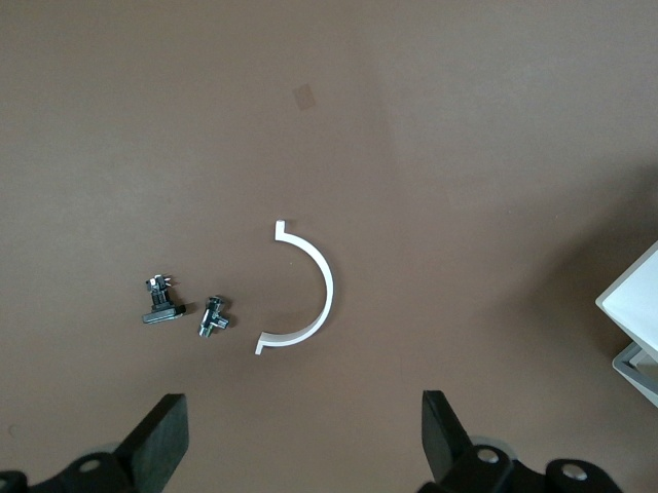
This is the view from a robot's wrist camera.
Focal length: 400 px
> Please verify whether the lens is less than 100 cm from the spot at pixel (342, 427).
Yes.
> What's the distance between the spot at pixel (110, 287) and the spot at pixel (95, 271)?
From the spot at pixel (110, 287) to the spot at pixel (95, 271) it is 3.1 cm.
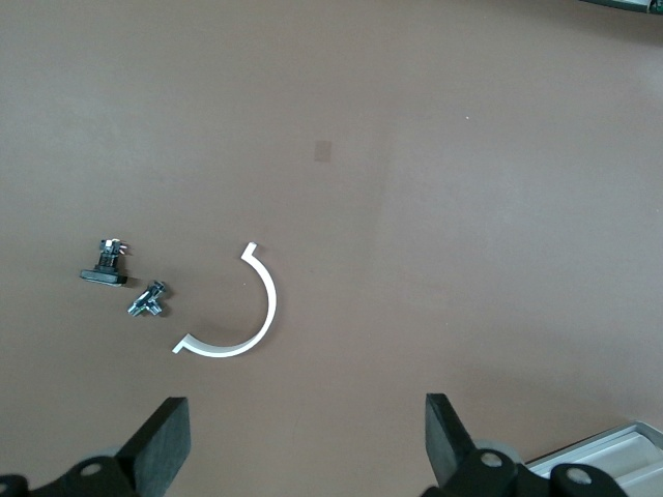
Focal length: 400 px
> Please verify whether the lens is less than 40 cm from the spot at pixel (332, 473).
No.
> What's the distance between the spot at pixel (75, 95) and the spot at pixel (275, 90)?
From the spot at pixel (75, 95) to the spot at pixel (275, 90) it is 27.9 cm.
